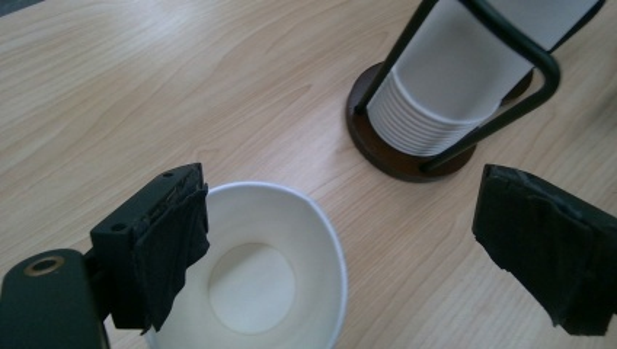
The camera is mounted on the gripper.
From the viewpoint of this shot, is pixel (371, 249) under 0.1 m away? Yes or no?
no
Assess if the single white paper cup seen at (255, 268) is at a larger distance from the camera than pixel (320, 111). Yes or no?
no
Pixel (122, 266) — depth? Answer in a sentence.
From the viewpoint of this photo, pixel (122, 266) is 0.062 m away.
What is the distance between the camera and pixel (381, 239)? Answer in a sentence.
The camera sees pixel (381, 239) at a depth of 0.219 m.
From this vantage point, how far off is pixel (367, 327)? Answer in a sentence.
Relative to the camera, pixel (367, 327) sits at a depth of 0.197 m.
Does pixel (333, 173) fall at a range of less than 0.09 m from the camera? Yes or no?
no
For this image, determine the depth of pixel (159, 83). Answer in a sentence.
Measured from the camera, pixel (159, 83) is 0.237 m away.
dist pixel (381, 239) to the single white paper cup seen at (255, 268)? Answer in a sentence.
The vector from pixel (381, 239) to the single white paper cup seen at (255, 268) has a length of 0.088 m.
